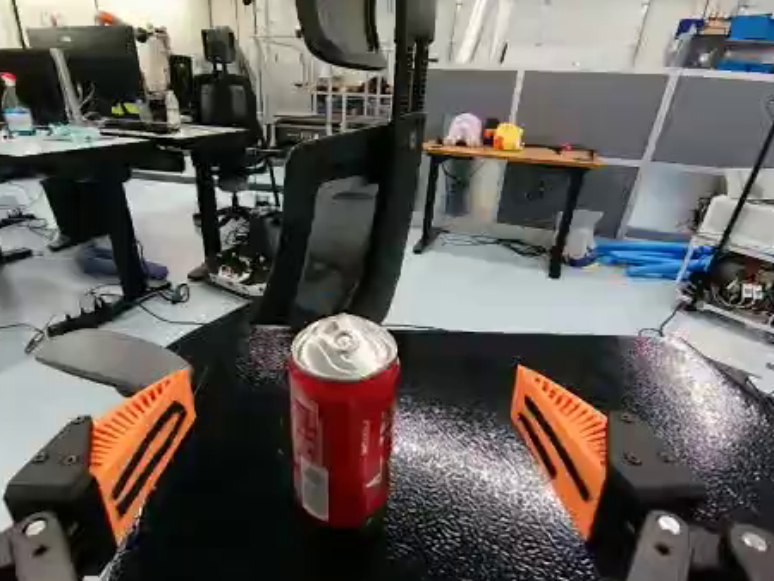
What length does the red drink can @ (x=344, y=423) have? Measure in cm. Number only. 11.9
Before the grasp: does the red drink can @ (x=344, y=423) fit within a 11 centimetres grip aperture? Yes
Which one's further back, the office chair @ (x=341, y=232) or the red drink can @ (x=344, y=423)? office chair
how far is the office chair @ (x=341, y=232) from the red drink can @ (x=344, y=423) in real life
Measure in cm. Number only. 35.9
